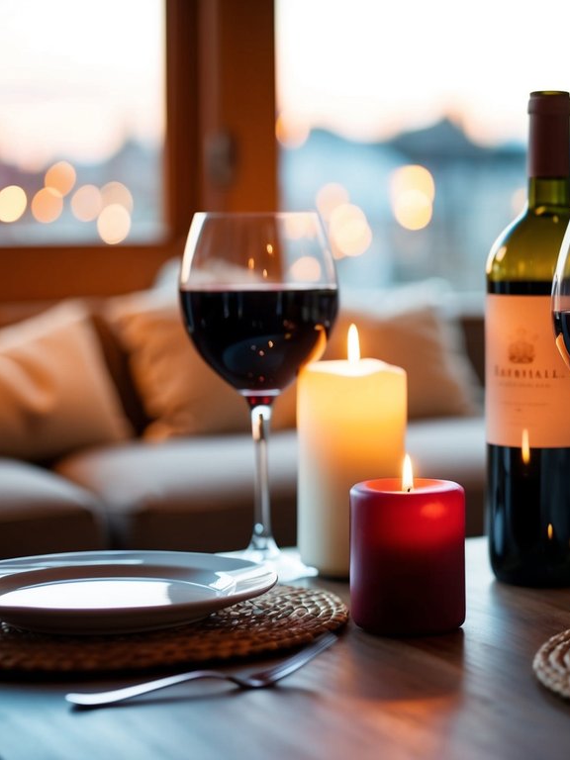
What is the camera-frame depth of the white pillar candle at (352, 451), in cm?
115.4
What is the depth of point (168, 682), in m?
0.799
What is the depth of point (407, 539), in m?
0.942
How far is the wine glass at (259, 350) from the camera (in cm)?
113.7
